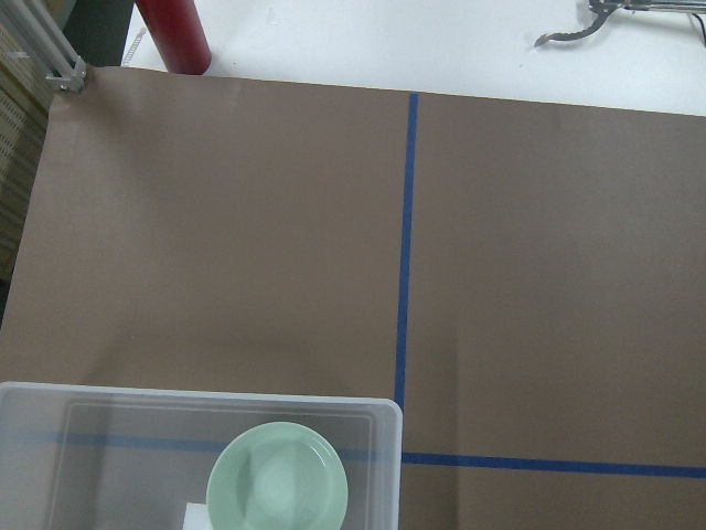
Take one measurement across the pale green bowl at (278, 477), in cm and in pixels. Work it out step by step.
Actual size ≈ 12.1 cm
Opposite edges: (211, 475), (344, 475)
Apparent size = 344 − 211 = 133 px
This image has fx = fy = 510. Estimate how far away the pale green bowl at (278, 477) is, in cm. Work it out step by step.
Distance from the camera = focal length × actual size / apparent size = 510 × 12.1 / 133 = 46.4 cm
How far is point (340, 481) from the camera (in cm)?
45.6
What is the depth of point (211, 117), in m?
0.565
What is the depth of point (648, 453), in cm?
49.6
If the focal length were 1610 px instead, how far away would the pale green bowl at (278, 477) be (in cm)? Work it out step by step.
Distance from the camera = focal length × actual size / apparent size = 1610 × 12.1 / 133 = 146.5 cm
